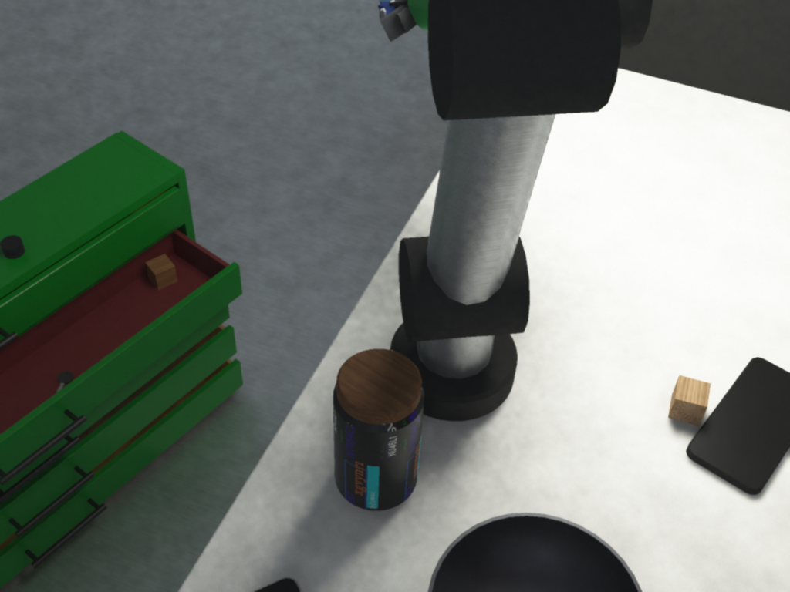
Point column 427, row 173 to the phone seen at column 747, row 428, how far?
1603 mm
In this image, is the jar seen at column 377, row 428 over 970 mm away from the camera? Write 1 for yes and 0 for no.
0
Say how far the block seen at column 689, row 400 is from the jar seen at column 377, row 428.
314 mm
Tell me the distance between the camera and the block seen at column 689, row 400.
904 mm
Range to point column 377, row 14?
2927 mm
Which is closer to where the photo was taken from, the phone seen at column 747, row 428 or point column 458, row 574?
point column 458, row 574
how much farther is point column 784, row 304 compared to point column 516, row 569
227 mm
